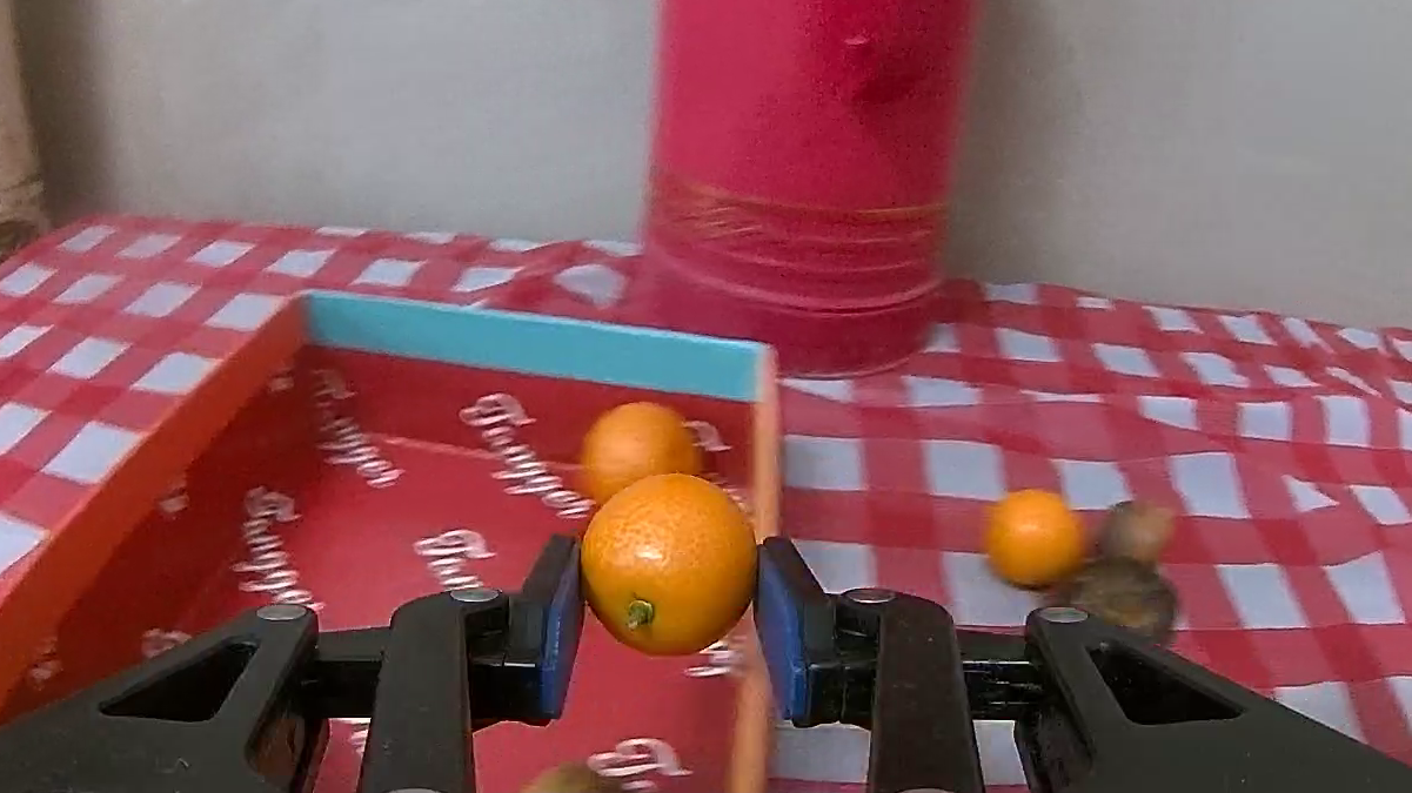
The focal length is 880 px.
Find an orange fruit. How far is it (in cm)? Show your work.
Position in the image: (668, 555)
Edge pixels: (668, 474), (668, 653)
Apparent span = 653 - 474 = 179 px
Real span ≈ 3.0 cm
Distance from the camera = focal length × real span / apparent span = 880 × 3.0 / 179 = 14.7 cm
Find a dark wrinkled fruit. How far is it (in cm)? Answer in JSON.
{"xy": [1125, 592], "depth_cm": 23.2}
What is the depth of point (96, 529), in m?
0.189
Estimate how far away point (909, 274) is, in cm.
38.0
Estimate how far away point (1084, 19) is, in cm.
44.3
